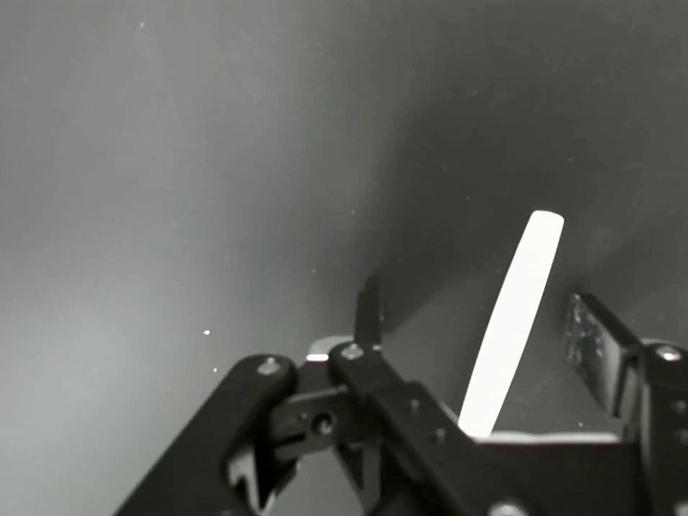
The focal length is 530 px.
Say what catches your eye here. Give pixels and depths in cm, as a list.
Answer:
- spoon (512, 325): 17.1 cm

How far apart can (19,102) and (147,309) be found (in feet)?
0.230

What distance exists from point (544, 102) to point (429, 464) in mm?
107

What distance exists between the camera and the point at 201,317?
7.04 inches

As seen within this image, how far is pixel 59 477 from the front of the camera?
0.214m

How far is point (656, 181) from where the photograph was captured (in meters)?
0.149

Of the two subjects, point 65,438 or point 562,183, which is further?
point 65,438

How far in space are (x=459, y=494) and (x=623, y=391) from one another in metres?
0.078

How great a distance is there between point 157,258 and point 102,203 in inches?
0.89

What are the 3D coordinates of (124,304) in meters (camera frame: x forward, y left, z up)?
(0.179, 0.072, -0.015)

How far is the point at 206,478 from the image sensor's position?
86 millimetres

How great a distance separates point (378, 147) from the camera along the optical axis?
15.1 centimetres

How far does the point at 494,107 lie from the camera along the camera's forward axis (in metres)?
0.144

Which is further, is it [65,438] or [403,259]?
[65,438]

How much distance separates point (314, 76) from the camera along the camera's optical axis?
5.69 inches

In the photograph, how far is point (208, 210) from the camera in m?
0.163

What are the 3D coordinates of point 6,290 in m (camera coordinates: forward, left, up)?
(0.180, 0.109, -0.011)

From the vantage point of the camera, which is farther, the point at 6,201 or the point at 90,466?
the point at 90,466
